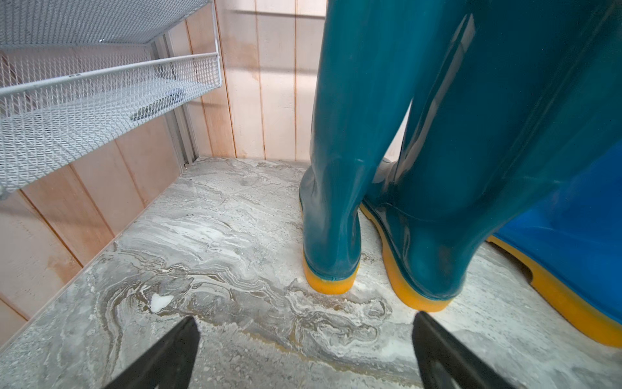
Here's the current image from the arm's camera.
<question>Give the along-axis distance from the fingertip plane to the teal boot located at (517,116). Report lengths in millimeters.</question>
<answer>57</answer>
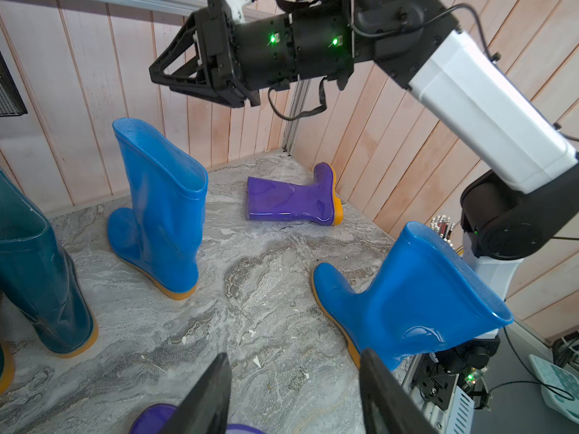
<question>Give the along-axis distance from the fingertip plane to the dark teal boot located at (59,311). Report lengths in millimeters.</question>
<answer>142</answer>
